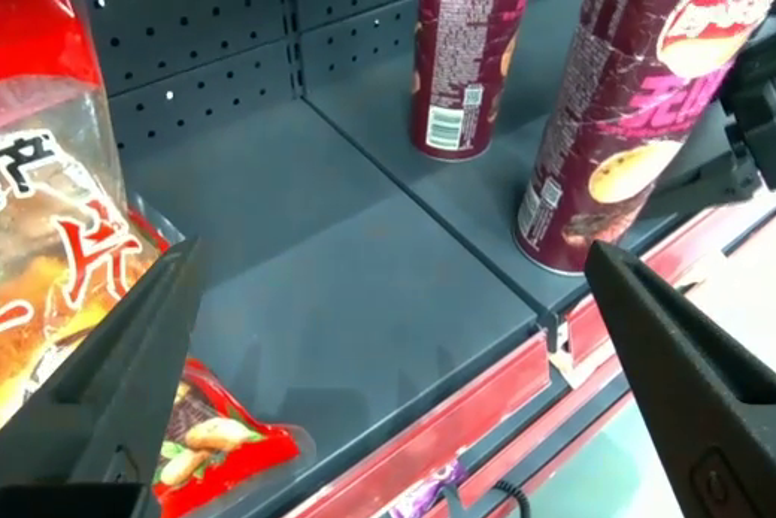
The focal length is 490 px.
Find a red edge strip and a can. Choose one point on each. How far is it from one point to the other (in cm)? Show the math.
Red edge strip: at (426, 447), depth: about 26.6 cm
Can: at (654, 47), depth: about 20.7 cm
Difference across the image: about 20.9 cm
Depth difference = 26.6 - 20.7 = 5.9 cm
Distance = sqrt(difference across the image^2 + depth difference^2) = sqrt(20.9^2 + 5.9^2) = 21.7 cm
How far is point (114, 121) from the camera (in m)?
0.363
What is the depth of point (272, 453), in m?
0.241
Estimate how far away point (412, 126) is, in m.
0.386
